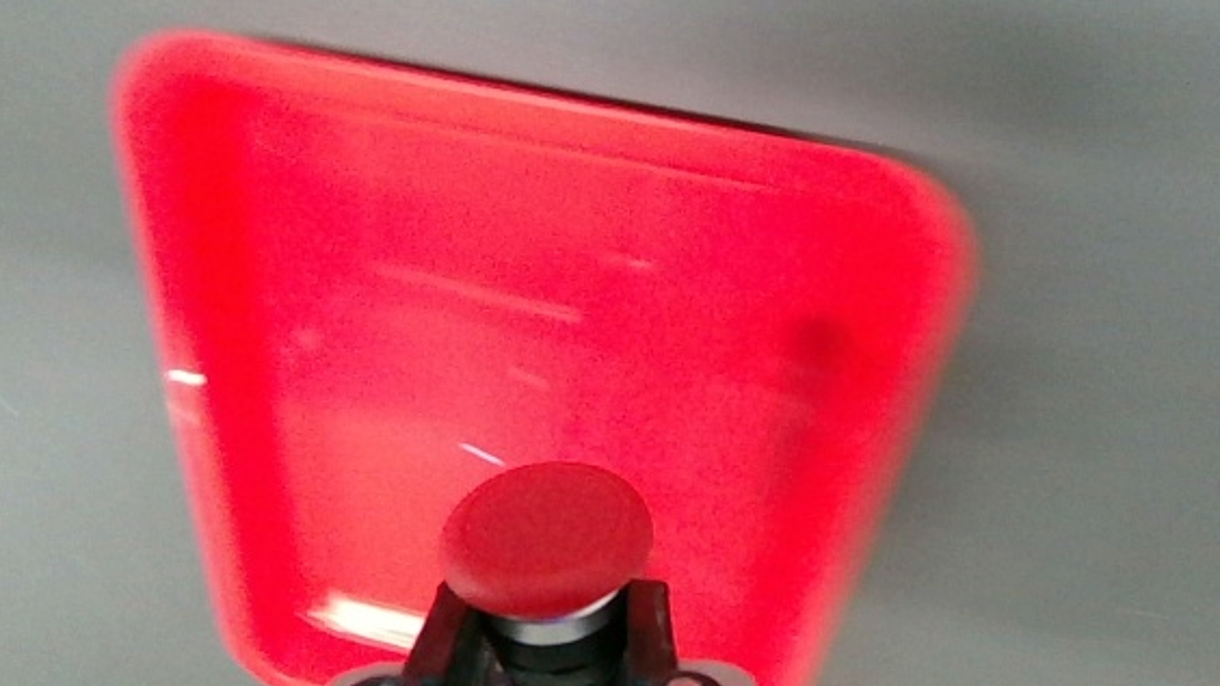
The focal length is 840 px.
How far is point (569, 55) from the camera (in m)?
0.26
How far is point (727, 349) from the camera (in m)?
0.30
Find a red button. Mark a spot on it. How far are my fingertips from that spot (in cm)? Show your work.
Where the fingertips would meet: pixel (555, 666), depth ≈ 16.4 cm
Red button: pixel (546, 539), depth ≈ 15.1 cm
Forward = object depth - fingertip depth = 15.1 - 16.4 = -1.3 cm
Right of the fingertips ≈ -0.1 cm
Down from the fingertips ≈ -2.8 cm
Straight-line distance = sqrt(forward^2 + right^2 + down^2) = sqrt((-1.3)^2 + (-0.1)^2 + (-2.8)^2) = 3.1 cm
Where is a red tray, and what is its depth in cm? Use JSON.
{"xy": [431, 280], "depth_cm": 30.9}
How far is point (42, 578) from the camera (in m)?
0.46
